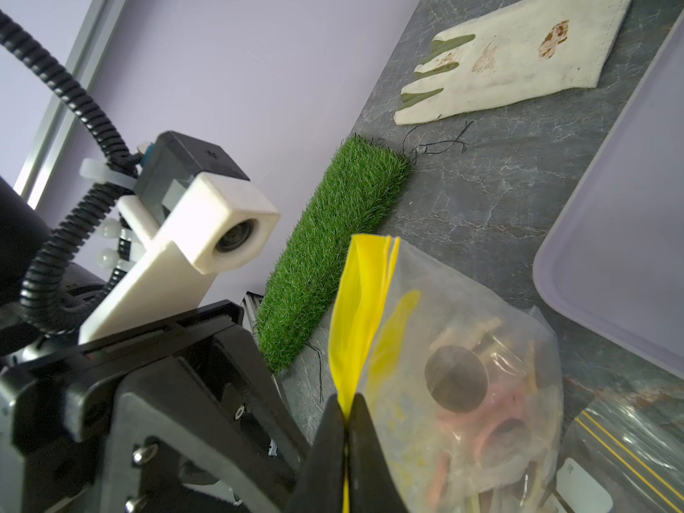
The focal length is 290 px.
(1) In the gripper's camera frame: up or down to point at the yellow zip strip at pixel column 678, row 494?
Solution: Down.
(2) How much space is there between your fingertips and the lilac plastic tray at pixel column 644, row 259?
Solution: Roughly 8.7 inches.
(3) How far forward of the tool tip is the yellow zip strip at pixel column 678, row 494, along the tool axis?
Solution: Roughly 0.7 inches.
(4) What direction, left or right, puts the gripper in line with the yellow zip strip at pixel column 678, row 494?
Solution: Right.
